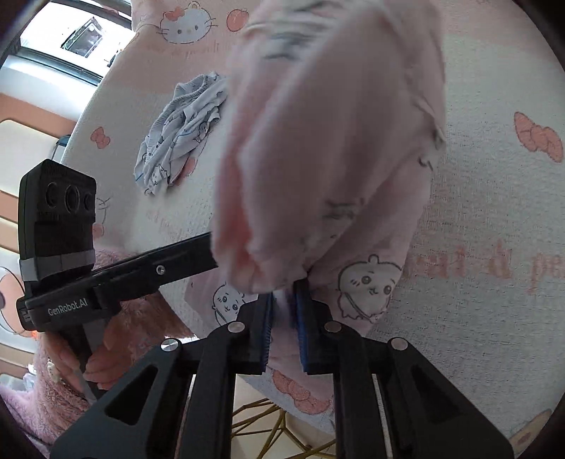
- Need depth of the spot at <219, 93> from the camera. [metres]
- 0.267 metres, roughly.
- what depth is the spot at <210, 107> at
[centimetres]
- Approximately 26.9 centimetres.
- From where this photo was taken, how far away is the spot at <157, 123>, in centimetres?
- Approximately 28.0 centimetres.
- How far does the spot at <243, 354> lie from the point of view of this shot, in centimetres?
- Looks like 7.3 centimetres.
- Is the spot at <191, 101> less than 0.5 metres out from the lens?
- yes
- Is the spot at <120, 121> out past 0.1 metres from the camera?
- yes
